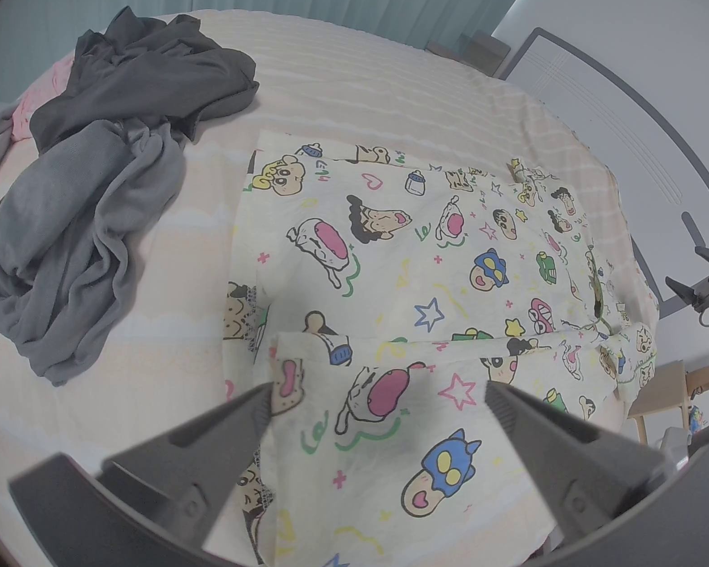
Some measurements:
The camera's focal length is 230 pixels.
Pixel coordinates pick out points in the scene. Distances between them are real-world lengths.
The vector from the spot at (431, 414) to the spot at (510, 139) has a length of 63.8 cm.
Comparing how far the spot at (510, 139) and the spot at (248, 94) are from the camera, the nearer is the spot at (248, 94).
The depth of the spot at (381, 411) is 11.1 cm.
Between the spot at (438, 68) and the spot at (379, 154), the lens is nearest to the spot at (379, 154).
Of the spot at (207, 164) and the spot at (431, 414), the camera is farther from the spot at (207, 164).
